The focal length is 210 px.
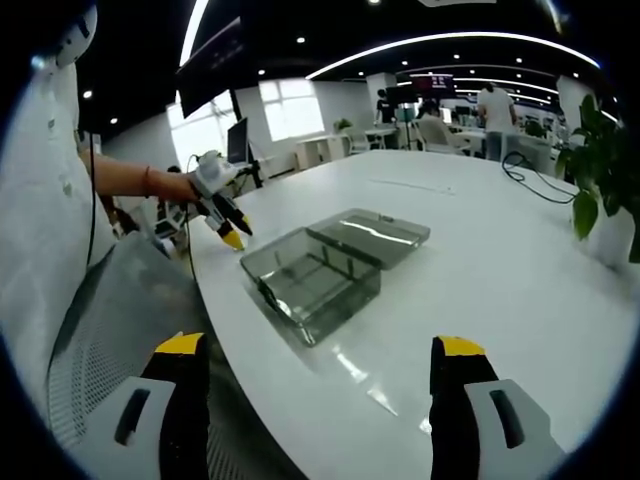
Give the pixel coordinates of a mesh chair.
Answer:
[111,331]

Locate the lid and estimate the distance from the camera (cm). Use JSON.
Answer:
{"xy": [369, 230], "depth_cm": 33.6}

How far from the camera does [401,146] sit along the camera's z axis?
3594 millimetres

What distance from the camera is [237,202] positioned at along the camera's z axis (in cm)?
78.5

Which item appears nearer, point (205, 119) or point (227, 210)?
point (227, 210)

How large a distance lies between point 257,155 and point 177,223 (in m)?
3.007

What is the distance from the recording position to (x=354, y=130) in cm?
346.7

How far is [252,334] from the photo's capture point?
0.228 m

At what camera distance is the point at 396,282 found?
257 millimetres

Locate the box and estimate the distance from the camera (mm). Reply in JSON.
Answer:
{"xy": [311, 281], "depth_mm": 293}

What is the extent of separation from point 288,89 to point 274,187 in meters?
5.183

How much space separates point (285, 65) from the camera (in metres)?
3.715

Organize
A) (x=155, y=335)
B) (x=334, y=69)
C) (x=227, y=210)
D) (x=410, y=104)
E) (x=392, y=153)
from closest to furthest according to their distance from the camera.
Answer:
(x=155, y=335)
(x=227, y=210)
(x=392, y=153)
(x=410, y=104)
(x=334, y=69)

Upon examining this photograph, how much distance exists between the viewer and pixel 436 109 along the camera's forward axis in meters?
1.595

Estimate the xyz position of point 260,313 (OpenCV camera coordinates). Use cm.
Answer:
(-7.9, 9.0, 25.8)

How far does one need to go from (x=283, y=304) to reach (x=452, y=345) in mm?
216

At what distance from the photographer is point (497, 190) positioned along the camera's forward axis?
42.9 centimetres

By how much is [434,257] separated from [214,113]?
5.180m

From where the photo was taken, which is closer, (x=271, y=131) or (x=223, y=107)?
(x=223, y=107)

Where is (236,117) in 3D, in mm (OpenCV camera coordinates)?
(-454, -682, 924)
